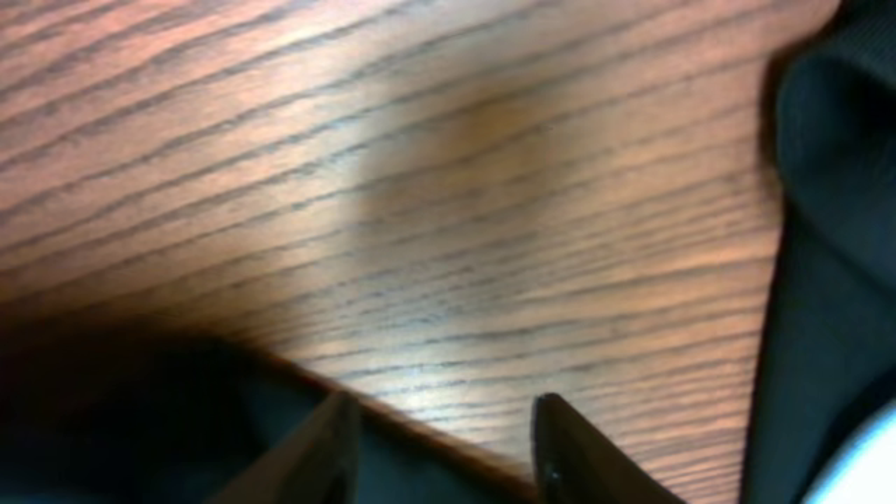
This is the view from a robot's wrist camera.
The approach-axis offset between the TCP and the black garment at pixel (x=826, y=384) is 0.041m.
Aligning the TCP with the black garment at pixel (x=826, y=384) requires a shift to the right.
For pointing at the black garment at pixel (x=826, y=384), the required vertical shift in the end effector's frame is down.
